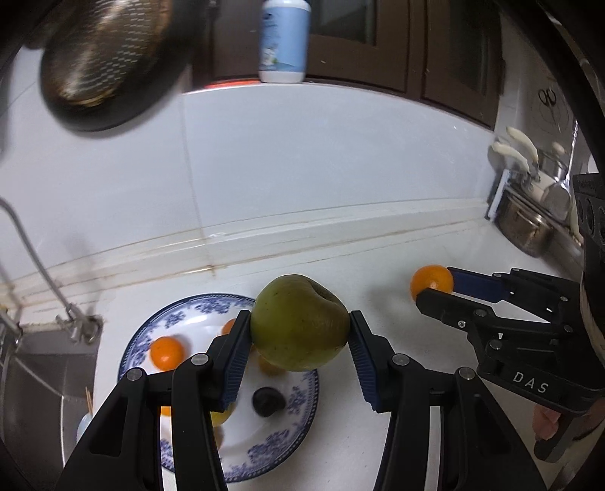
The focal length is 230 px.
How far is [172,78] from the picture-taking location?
163 millimetres

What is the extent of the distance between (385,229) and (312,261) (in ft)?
0.510

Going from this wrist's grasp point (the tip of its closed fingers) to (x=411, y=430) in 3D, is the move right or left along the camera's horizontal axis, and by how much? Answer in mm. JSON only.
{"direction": "right", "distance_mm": 30}

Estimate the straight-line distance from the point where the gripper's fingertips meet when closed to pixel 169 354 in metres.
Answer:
0.156

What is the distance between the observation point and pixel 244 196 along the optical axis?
0.299 metres

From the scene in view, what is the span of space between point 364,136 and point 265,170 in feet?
0.495

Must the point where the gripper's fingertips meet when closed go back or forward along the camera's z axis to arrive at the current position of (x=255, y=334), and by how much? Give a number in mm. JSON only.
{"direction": "back", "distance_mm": 26}

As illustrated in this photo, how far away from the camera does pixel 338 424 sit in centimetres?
17.5

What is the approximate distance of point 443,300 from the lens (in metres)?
0.128

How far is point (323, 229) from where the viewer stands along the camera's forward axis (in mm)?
358

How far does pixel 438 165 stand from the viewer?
368mm

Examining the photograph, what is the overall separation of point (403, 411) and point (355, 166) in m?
0.330

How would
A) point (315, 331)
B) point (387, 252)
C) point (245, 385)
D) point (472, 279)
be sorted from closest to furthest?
point (315, 331)
point (472, 279)
point (245, 385)
point (387, 252)

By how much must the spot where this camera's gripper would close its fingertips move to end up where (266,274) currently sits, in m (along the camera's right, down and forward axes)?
(-0.047, -0.010, 0.197)

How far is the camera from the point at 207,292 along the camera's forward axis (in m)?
0.297

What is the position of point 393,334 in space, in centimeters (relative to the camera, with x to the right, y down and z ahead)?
(11.2, 9.4, 25.4)

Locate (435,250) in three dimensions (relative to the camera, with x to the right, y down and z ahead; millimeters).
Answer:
(256, -12, 387)

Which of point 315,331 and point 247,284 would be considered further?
point 247,284

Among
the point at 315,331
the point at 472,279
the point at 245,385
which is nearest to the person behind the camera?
the point at 315,331

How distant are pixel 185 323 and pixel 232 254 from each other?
12.5 centimetres

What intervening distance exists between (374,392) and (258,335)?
58 millimetres

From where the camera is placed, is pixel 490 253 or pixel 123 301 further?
pixel 490 253

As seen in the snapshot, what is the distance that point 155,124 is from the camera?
0.197m

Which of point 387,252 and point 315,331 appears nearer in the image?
point 315,331

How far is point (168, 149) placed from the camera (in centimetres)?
22.3

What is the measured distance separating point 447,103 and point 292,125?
38.3 cm

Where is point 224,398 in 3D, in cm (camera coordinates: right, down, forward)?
(-2.6, 4.9, 6.6)
